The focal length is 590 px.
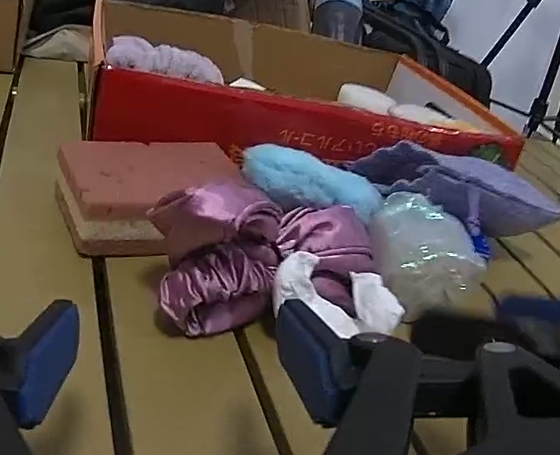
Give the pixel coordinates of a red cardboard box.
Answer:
(297, 116)

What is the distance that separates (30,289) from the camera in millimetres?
243

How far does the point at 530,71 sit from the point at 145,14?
124.8 cm

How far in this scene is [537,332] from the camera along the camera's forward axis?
0.561 feet

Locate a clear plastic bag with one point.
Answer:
(423, 242)

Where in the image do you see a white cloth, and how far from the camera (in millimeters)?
[374, 304], 258 millimeters

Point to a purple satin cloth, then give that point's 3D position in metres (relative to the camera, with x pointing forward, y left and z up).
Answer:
[226, 254], at (0.238, 0.021, -0.011)

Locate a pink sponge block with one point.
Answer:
[132,183]

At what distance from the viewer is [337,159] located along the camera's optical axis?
0.387 m

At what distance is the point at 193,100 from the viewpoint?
13.21 inches

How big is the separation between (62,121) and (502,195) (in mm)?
309

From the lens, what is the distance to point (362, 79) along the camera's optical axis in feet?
1.997

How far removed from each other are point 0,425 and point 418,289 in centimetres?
23.9

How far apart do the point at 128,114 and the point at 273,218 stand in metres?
0.140

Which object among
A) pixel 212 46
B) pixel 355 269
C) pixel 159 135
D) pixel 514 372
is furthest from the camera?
pixel 212 46

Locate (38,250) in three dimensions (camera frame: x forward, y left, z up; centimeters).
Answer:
(26.9, 11.6, -1.3)

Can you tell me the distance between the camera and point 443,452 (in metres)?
0.226

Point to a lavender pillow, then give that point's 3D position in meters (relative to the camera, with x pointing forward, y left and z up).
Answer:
[478,187], at (0.324, -0.115, 0.021)

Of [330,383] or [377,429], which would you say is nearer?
[377,429]

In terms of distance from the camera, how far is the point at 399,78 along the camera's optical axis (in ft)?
1.978

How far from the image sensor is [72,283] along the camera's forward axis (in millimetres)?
257

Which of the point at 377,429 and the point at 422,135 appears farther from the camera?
the point at 422,135

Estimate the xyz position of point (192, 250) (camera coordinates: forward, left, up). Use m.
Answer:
(0.233, 0.035, -0.009)
